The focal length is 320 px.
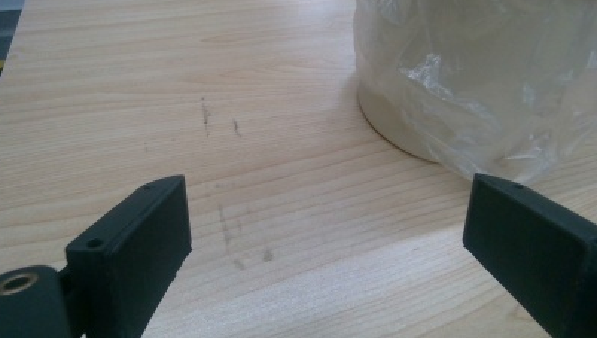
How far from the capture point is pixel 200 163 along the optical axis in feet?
0.713

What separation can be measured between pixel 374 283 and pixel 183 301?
10.2 centimetres

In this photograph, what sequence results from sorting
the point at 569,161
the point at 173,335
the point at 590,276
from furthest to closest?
the point at 569,161
the point at 173,335
the point at 590,276

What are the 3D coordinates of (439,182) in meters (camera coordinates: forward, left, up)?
(0.222, -0.096, -0.009)

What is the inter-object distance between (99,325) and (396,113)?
7.53 inches

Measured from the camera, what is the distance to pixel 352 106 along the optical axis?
0.260 meters

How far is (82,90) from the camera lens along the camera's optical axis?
0.826 feet

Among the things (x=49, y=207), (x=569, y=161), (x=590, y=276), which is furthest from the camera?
(x=569, y=161)

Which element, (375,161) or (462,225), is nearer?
(462,225)

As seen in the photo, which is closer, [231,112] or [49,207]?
[49,207]

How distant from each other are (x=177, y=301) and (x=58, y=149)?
0.140 m

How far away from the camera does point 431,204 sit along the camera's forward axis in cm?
21.0

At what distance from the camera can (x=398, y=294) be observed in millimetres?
175

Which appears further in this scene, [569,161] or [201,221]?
[569,161]

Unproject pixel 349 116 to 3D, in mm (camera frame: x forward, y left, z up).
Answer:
(253, -39, 41)

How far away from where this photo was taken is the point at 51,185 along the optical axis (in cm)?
20.0

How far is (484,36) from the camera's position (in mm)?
152

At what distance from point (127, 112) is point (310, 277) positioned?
0.594 feet

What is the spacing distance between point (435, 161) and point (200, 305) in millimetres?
177

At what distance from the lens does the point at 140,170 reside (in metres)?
0.211

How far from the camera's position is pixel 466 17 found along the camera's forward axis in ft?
0.491

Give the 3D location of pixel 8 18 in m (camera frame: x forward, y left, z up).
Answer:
(1.204, 1.099, 0.569)

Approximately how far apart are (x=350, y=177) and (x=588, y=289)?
15.8 cm
